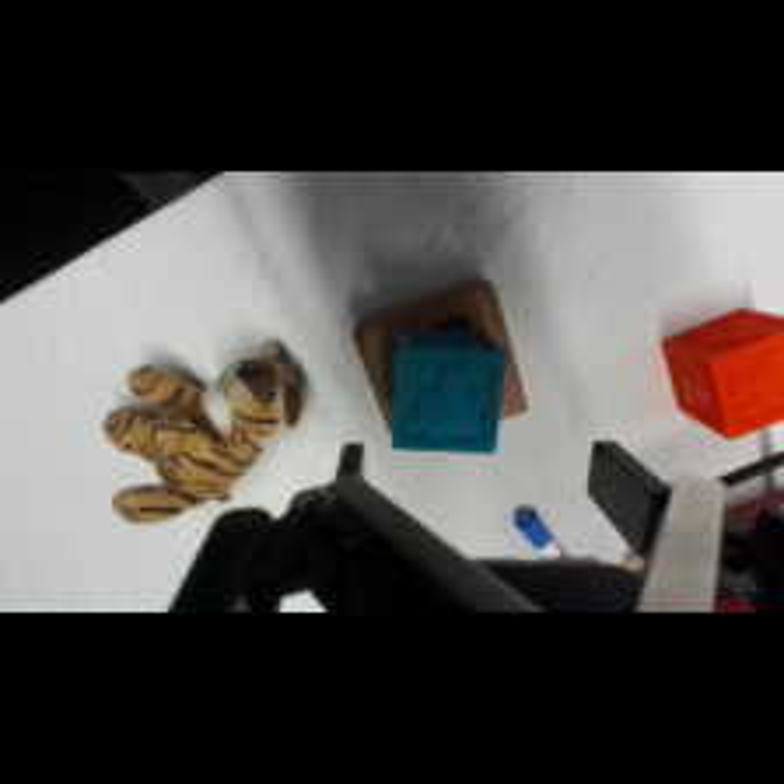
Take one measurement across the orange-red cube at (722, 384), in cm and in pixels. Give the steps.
True span ≈ 7.7 cm
Edge pixels: (722, 316), (722, 435)
Apparent span = 435 − 316 = 119 px
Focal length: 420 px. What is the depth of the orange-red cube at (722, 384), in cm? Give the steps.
Depth = focal length × true span / apparent span = 420 × 7.7 / 119 = 27.2 cm
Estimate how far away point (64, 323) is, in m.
0.292
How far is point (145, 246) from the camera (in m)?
0.275
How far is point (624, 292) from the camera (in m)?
0.278
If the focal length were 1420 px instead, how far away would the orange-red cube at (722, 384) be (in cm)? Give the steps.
Depth = focal length × true span / apparent span = 1420 × 7.7 / 119 = 91.9 cm
